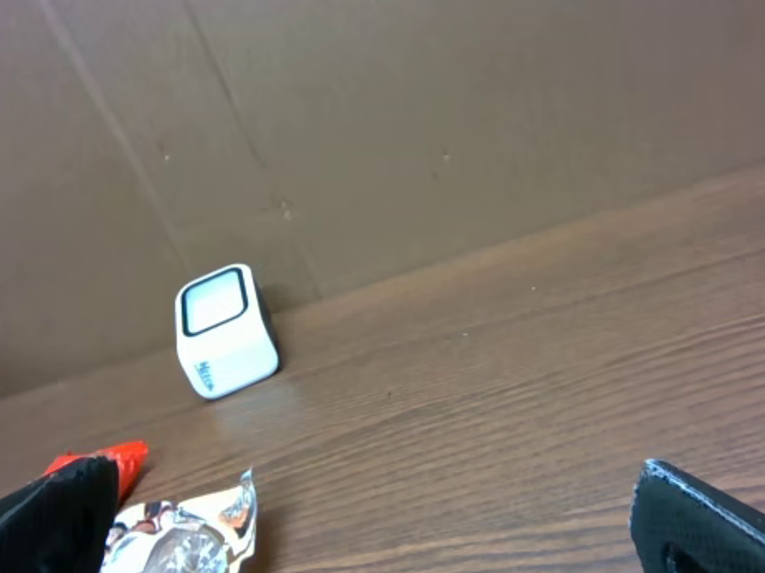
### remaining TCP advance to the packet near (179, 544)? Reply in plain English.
16 cm in the pointing direction.

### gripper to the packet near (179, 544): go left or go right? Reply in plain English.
Left!

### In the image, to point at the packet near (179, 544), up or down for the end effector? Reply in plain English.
I'd say down.

